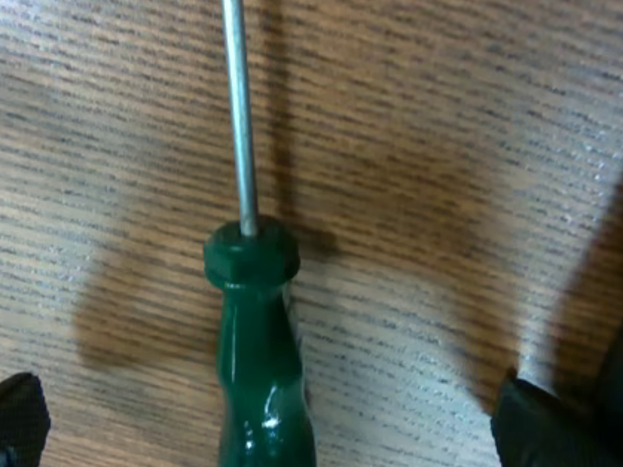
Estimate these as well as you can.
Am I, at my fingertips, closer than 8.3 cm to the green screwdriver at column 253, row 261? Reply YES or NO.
YES
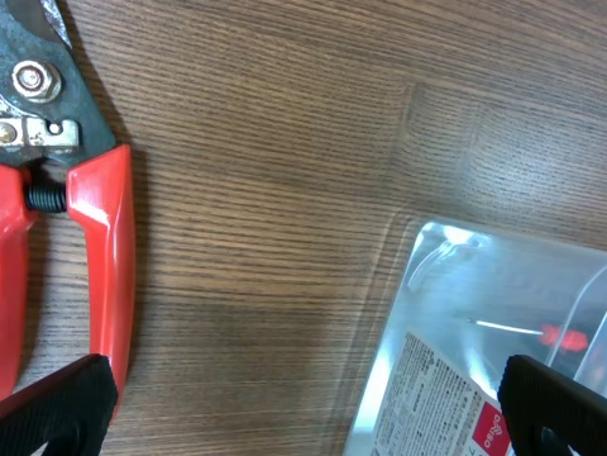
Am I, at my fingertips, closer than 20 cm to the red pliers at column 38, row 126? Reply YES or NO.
YES
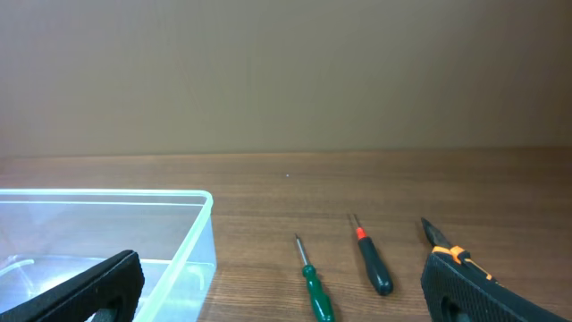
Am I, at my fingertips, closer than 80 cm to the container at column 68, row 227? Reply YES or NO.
YES
